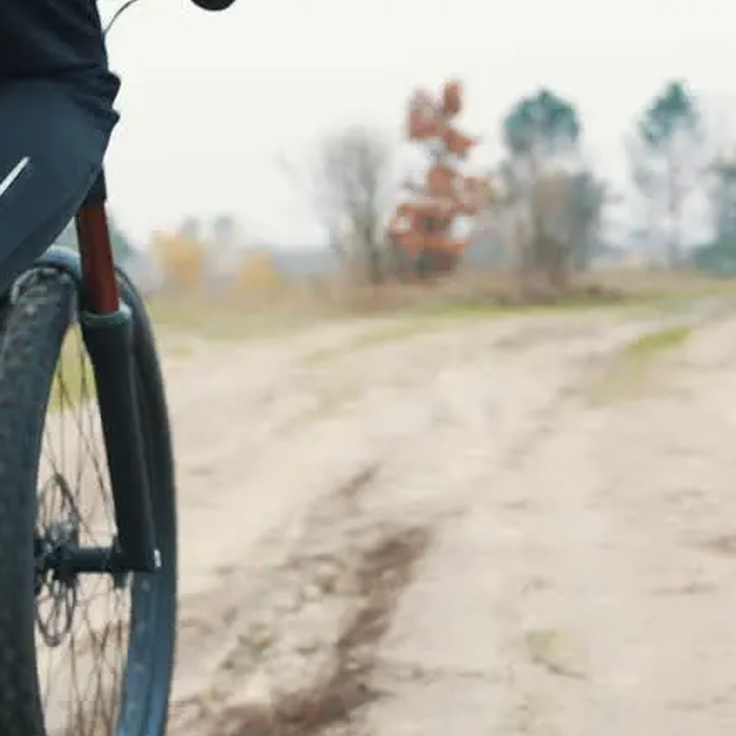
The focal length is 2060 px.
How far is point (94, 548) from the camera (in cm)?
249.0
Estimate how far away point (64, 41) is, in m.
1.825
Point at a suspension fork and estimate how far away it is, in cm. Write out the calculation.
Location: (116, 385)
Opposite edges: (94, 178), (141, 570)
Apparent size = sqrt((141 - 94)^2 + (570 - 178)^2) = 395 px
Actual size ≈ 47.2 cm
Depth = focal length * actual size / apparent size = 2060 * 47.2 / 395 = 246.2 cm
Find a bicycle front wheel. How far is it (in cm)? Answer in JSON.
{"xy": [61, 607], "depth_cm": 246.9}
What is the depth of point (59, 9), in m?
1.809
